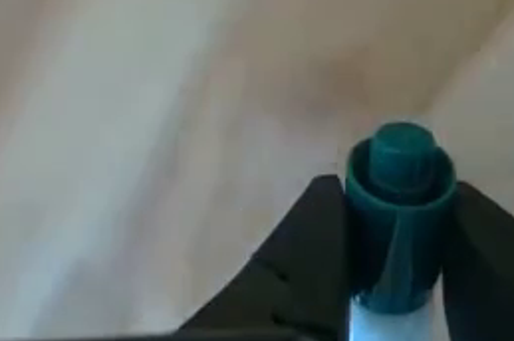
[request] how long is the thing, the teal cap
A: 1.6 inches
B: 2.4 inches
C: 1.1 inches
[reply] C: 1.1 inches
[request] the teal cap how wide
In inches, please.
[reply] 0.5 inches
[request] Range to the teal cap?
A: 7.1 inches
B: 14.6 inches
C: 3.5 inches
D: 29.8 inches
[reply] C: 3.5 inches
